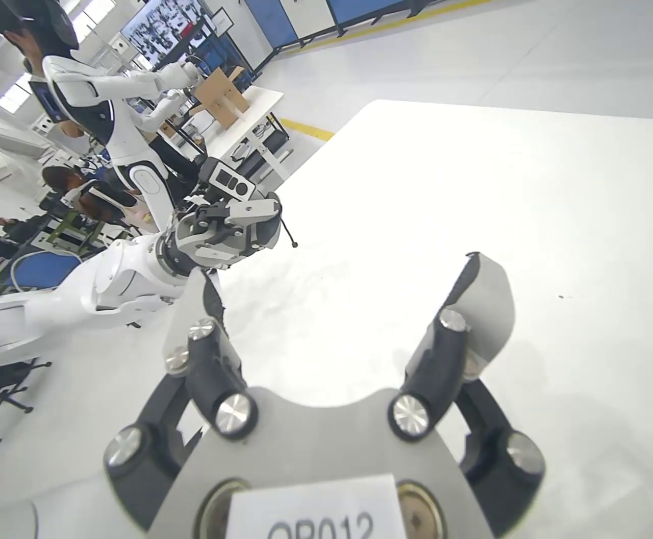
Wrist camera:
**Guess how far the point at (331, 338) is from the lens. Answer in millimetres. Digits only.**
310

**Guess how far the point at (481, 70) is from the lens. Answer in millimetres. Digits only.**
1361

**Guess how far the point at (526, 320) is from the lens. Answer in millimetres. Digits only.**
218

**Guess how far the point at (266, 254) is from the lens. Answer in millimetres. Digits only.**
478

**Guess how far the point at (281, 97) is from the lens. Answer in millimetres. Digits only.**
1241

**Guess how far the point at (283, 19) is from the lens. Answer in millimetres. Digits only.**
3622

